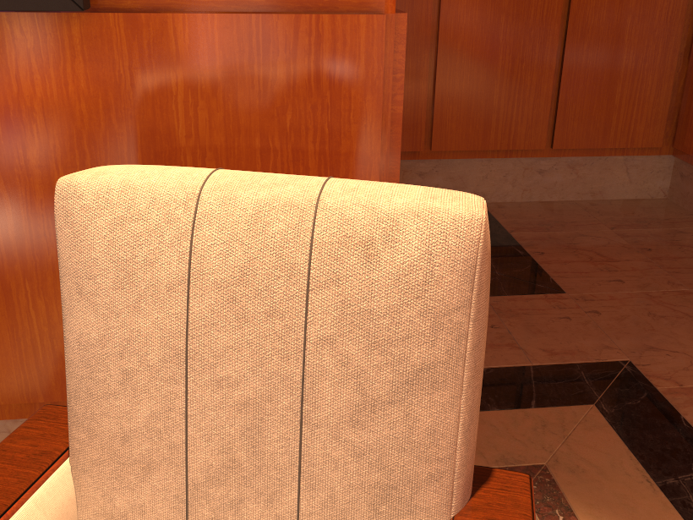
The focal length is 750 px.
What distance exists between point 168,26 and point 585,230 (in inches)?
107

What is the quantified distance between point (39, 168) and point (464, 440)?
0.88 metres

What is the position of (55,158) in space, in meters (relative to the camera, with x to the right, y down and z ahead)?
(-0.52, -0.18, 1.32)

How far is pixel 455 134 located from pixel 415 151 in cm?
21

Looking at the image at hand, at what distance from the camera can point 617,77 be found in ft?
12.1

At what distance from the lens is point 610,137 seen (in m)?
3.81

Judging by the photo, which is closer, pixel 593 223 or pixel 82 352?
pixel 82 352

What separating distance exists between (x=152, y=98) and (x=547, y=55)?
273cm

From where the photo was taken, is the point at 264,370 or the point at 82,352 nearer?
the point at 264,370

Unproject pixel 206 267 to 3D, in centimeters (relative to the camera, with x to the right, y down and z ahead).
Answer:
(-17, 1, 88)

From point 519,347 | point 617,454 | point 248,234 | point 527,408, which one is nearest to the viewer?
point 248,234

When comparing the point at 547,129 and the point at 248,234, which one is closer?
the point at 248,234

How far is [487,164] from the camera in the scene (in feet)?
12.5

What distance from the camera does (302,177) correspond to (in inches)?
36.4

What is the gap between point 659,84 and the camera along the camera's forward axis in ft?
12.2

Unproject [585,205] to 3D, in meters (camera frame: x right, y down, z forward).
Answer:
(1.24, -0.29, 3.90)

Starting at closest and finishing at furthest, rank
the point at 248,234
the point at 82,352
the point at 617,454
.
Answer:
the point at 248,234
the point at 82,352
the point at 617,454

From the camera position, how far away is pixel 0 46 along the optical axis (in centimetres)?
123

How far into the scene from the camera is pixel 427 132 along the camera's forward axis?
3.69 meters

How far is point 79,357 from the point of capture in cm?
96

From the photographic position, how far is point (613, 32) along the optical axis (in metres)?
3.60

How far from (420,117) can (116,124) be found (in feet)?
8.16

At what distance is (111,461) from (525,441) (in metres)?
1.34
